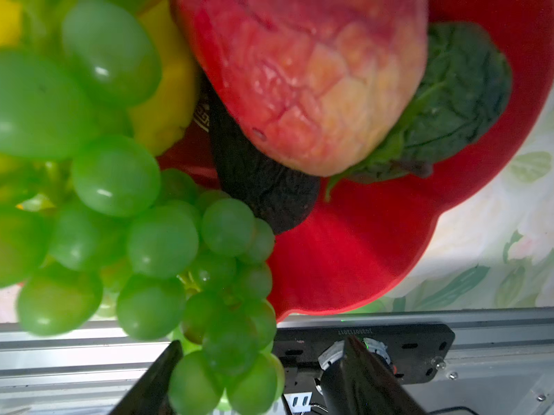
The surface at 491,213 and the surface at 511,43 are 13.3 cm apart.
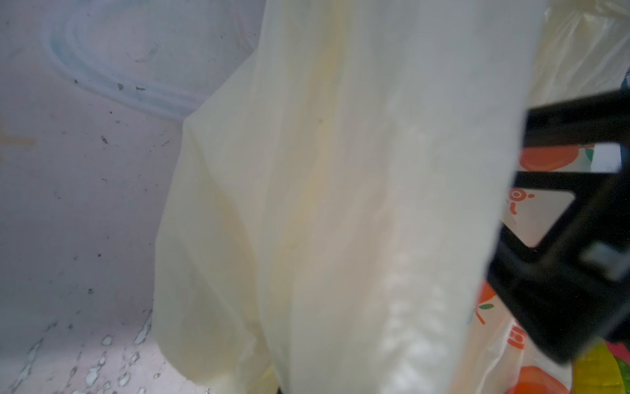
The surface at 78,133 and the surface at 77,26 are 5.4 cm apart.
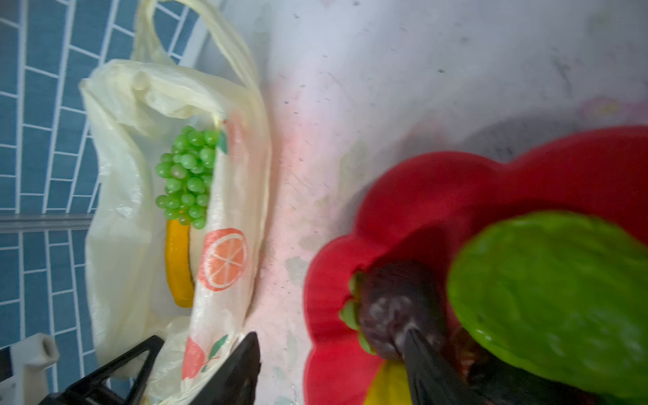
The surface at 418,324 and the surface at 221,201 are 17.1 cm apart.
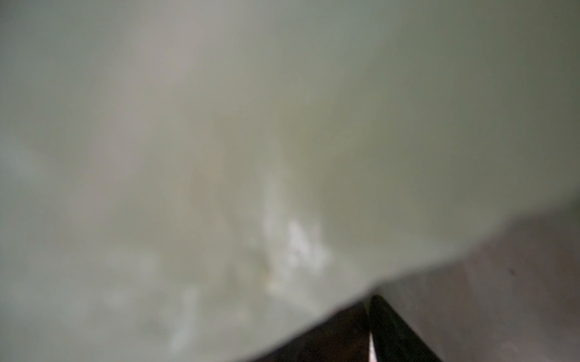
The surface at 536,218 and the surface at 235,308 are 15.7 cm apart.
